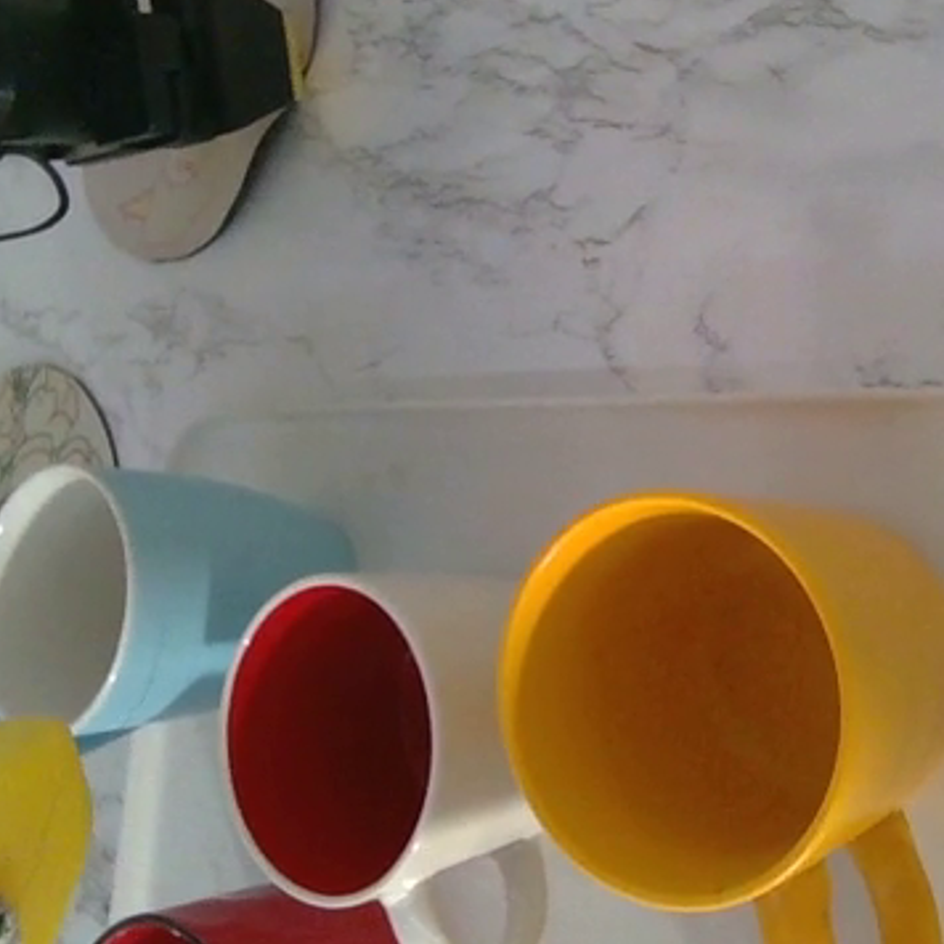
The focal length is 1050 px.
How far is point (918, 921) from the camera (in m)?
0.237
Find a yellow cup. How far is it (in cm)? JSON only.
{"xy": [733, 677], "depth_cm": 29.4}
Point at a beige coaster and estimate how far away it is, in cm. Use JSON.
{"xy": [160, 205], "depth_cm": 49.5}
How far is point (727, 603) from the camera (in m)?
0.296
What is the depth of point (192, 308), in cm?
47.2
